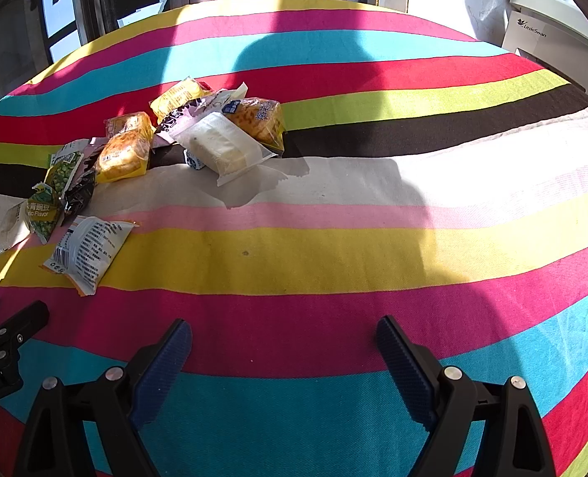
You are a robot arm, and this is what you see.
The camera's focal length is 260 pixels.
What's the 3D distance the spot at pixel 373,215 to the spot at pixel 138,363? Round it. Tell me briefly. 16 cm
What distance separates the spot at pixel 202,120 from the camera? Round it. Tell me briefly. I'd estimate 19 cm.
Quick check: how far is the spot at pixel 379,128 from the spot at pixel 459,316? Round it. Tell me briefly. roughly 19 cm
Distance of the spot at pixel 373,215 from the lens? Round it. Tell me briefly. About 17 cm.
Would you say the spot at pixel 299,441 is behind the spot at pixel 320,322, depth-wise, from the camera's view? no
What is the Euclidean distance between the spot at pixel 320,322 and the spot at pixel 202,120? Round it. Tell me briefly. Close to 18 cm.
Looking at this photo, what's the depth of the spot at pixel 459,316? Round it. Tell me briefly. Estimated at 12 cm.
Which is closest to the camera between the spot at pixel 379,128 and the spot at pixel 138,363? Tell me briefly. It's the spot at pixel 138,363.
